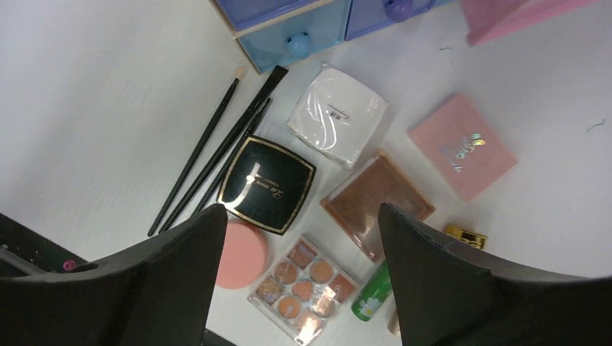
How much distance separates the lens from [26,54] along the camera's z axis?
10.77 inches

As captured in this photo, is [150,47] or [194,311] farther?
[150,47]

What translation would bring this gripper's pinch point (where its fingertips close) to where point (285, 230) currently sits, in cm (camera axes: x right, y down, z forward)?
(-1.3, 2.8, 9.9)

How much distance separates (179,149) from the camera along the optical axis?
0.268 m

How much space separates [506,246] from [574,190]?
0.071m

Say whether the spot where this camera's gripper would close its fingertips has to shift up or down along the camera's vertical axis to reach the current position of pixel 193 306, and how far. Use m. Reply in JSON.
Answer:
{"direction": "down", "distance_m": 0.028}

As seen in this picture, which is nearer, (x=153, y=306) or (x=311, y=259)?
(x=153, y=306)

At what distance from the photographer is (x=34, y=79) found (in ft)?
0.898

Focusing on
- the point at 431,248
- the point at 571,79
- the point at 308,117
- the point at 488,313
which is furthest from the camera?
the point at 571,79

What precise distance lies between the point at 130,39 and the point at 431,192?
0.288 m

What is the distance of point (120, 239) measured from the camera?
0.273 m

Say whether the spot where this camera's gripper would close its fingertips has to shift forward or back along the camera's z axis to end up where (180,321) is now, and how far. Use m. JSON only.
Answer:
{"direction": "back", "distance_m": 0.055}

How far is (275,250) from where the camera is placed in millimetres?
265

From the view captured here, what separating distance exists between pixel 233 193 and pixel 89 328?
192 mm

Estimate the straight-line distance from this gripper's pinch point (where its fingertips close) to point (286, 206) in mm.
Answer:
98

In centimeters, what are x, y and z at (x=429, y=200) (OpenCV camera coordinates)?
(10.3, 2.1, 25.7)

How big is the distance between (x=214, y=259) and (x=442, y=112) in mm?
208

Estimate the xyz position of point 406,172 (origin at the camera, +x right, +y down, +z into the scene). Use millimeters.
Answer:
(84, -1, 257)

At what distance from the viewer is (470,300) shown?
0.067 metres

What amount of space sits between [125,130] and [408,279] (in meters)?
0.263

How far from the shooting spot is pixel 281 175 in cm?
24.6

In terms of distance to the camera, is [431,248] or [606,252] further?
[606,252]

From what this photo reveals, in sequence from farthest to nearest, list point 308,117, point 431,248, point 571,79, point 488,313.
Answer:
point 571,79, point 308,117, point 431,248, point 488,313

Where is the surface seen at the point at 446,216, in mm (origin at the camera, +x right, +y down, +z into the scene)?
(117, 35, 256)

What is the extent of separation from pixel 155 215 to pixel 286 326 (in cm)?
14.7

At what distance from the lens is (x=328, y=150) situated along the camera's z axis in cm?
21.6

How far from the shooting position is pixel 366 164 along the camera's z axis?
256mm
